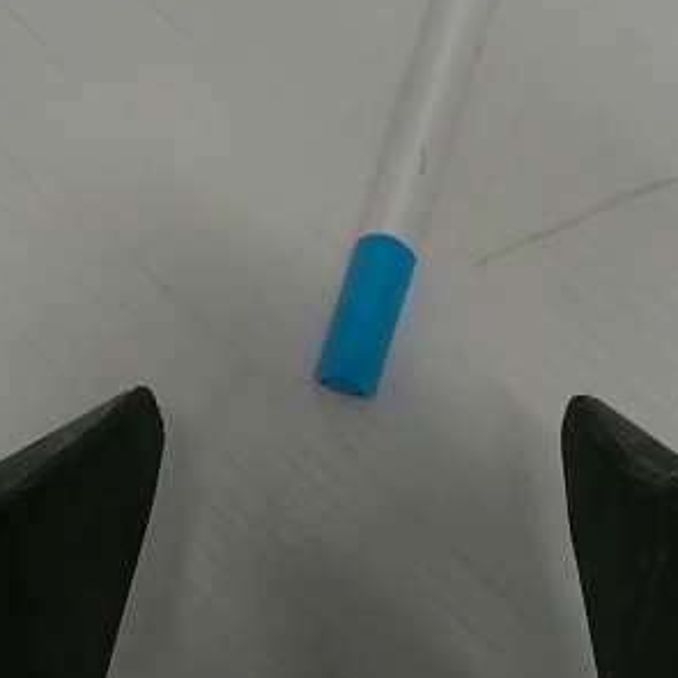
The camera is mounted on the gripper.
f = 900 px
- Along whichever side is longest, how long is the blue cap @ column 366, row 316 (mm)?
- about 32 millimetres
